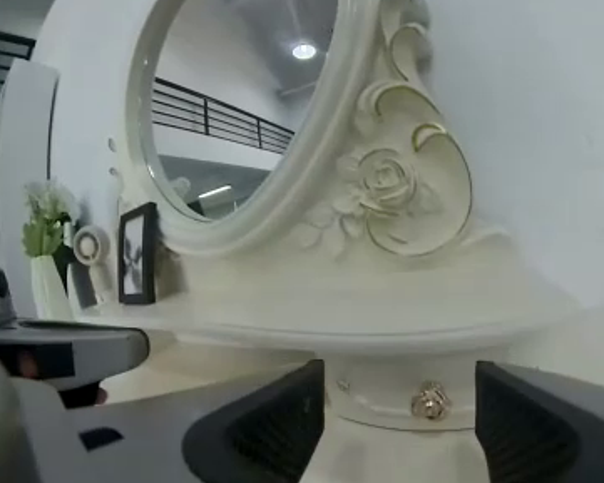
Q1. Looking at this photo, what's the depth of point (x=335, y=473)?
A1. 6.0 inches.

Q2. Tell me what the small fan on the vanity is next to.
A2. The small fan is next to a black picture frame.

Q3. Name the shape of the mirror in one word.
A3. Oval

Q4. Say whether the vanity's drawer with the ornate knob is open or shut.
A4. The drawer is shut.

Q5. Depth of the small drawer seen at (x=412, y=401) from the viewer?
A5. It's about 5.6 inches away.

Q6. Please tell me the depth of point (x=377, y=96) as seen from the camera.
A6. It's roughly 8.9 inches from the lens.

